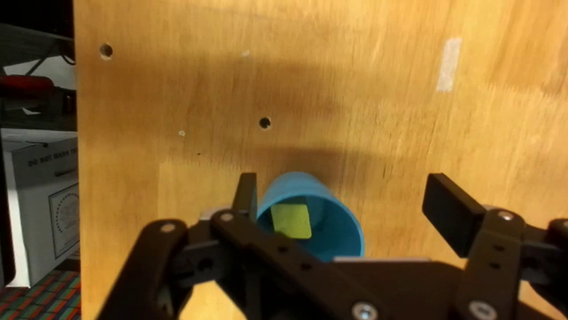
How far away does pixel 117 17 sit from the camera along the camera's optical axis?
239mm

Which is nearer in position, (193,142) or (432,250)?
(193,142)

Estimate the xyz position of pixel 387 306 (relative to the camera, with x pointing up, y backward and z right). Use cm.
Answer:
(-3.5, -7.7, 2.4)

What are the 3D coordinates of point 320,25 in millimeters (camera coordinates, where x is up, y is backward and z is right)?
(103, -246, 26)

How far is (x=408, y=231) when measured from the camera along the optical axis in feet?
0.951

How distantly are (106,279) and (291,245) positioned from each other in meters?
0.269

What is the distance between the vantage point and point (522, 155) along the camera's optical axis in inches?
10.95

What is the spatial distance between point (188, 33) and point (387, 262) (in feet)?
0.719

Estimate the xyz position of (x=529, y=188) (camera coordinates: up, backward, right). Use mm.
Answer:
(-24, -286, 213)

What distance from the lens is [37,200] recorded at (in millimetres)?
705

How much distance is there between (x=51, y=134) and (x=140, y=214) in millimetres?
638

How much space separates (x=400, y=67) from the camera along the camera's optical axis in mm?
256

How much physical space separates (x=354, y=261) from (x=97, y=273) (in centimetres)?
27.8

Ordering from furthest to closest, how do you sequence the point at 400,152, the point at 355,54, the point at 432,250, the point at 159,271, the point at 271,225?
the point at 432,250
the point at 400,152
the point at 355,54
the point at 271,225
the point at 159,271

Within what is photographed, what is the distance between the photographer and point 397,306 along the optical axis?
3.11 inches

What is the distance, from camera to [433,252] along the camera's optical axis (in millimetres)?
296

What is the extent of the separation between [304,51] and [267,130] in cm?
6.7

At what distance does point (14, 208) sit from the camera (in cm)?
65.8

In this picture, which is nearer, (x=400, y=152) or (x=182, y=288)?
(x=182, y=288)

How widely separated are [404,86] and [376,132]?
4.2 centimetres

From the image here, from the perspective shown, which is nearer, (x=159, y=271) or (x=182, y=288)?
(x=159, y=271)

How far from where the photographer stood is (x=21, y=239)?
678mm

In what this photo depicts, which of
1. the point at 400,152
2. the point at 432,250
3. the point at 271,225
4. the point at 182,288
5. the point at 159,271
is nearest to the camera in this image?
the point at 159,271
